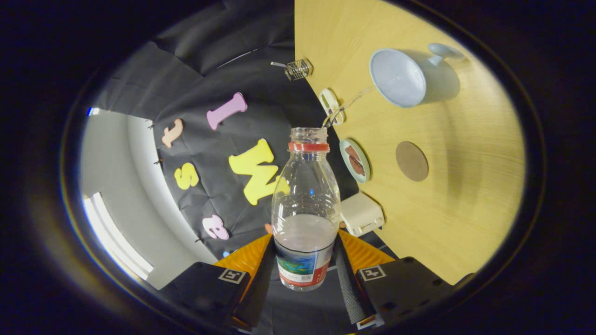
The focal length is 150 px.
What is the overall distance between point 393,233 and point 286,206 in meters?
0.686

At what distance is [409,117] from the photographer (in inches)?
9.42

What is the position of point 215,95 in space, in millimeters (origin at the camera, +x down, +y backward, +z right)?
(-602, -773, -586)

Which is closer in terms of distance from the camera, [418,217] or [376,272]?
[376,272]

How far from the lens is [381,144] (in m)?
0.406

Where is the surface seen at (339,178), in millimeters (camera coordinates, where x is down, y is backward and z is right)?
(33, -882, 214)

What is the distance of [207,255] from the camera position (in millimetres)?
1114

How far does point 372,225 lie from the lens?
56.0 cm

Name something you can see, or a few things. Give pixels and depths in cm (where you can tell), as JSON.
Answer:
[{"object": "round brown coaster", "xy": [412, 161], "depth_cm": 29.8}, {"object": "small cream box", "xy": [362, 214], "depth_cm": 56.4}, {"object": "red ring", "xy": [308, 146]}, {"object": "bottle", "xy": [305, 209], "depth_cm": 10.2}, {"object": "table", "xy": [465, 186]}, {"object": "small round dish", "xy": [355, 160], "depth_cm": 62.3}]

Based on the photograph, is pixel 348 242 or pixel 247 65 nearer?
pixel 348 242

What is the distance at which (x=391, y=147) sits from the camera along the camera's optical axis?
364 mm

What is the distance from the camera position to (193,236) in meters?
1.056

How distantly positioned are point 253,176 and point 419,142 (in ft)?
2.847

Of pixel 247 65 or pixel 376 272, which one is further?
pixel 247 65

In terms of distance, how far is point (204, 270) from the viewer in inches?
2.29

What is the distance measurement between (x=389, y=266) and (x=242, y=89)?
1081 mm

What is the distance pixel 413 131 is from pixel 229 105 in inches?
38.41

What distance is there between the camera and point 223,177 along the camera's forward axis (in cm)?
90.9
